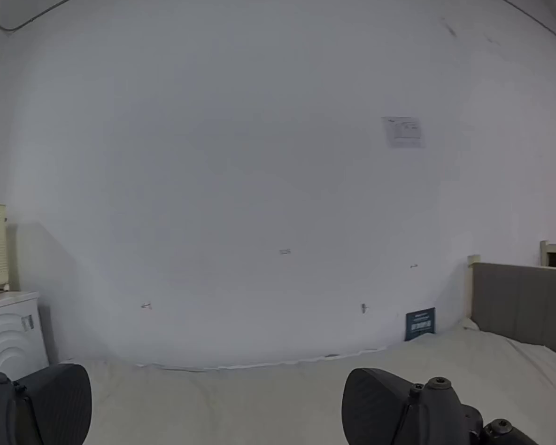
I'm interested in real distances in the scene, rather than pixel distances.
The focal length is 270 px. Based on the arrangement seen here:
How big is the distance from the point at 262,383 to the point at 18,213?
5.258ft

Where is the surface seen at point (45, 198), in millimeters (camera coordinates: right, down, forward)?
(-1239, -162, 1063)

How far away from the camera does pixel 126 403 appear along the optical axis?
0.61 meters

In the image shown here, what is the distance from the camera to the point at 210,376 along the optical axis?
2.890ft

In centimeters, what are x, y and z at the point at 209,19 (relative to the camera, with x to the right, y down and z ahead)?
(-31.3, -115.0, 120.2)

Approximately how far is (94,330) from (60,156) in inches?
37.78

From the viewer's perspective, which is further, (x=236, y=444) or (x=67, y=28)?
(x=67, y=28)

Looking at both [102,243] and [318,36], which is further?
[318,36]

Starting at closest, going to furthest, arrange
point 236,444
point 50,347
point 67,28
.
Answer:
point 236,444
point 50,347
point 67,28

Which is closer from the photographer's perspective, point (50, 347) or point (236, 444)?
point (236, 444)

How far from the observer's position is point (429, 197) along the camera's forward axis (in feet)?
3.95

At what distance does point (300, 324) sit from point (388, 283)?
440mm

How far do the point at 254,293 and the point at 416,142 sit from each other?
3.532ft

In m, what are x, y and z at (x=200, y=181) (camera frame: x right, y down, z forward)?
(-0.332, -0.182, 1.125)

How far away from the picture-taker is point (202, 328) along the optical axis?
3.506 ft

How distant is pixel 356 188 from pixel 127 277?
1.11m

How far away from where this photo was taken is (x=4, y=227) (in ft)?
2.97

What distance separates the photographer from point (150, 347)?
1.04 m

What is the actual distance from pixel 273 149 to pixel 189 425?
107.9 centimetres

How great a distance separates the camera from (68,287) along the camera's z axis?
3.393 feet

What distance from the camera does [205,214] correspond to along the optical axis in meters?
1.11

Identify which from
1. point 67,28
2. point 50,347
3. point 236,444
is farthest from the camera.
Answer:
point 67,28

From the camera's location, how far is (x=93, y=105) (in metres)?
1.12
